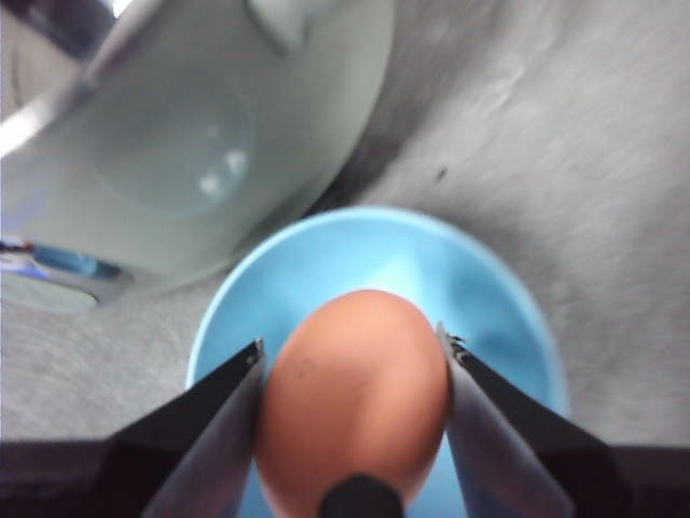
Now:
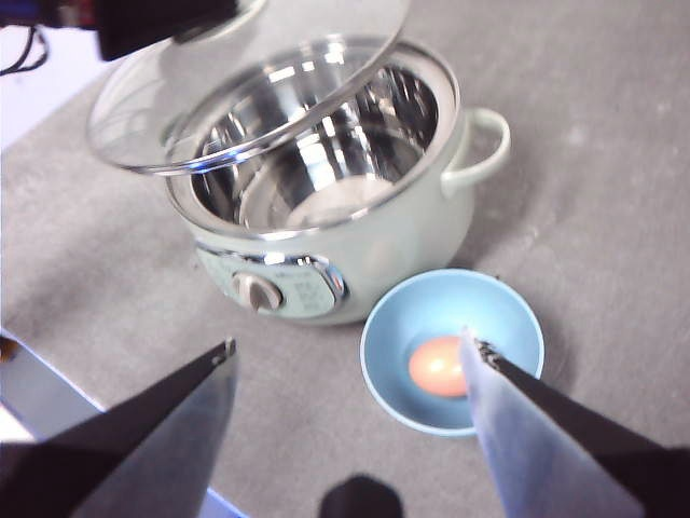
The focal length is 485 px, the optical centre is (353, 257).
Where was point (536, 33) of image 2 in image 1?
out of view
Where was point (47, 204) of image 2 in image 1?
out of view
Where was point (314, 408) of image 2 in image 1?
hidden
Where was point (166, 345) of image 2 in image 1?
out of view
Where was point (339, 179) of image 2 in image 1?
out of view
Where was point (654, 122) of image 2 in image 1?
out of view
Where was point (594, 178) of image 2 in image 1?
out of view
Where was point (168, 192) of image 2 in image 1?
out of view
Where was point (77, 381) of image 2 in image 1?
out of view
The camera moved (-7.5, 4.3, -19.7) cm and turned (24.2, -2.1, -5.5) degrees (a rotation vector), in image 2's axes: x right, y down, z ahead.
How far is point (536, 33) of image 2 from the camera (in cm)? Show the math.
In image 1: out of view, so can't triangulate
Estimated depth ≈ 60.6 cm
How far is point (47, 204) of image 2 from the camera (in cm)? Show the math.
In image 1: out of view, so can't triangulate
Estimated depth ≈ 62.8 cm
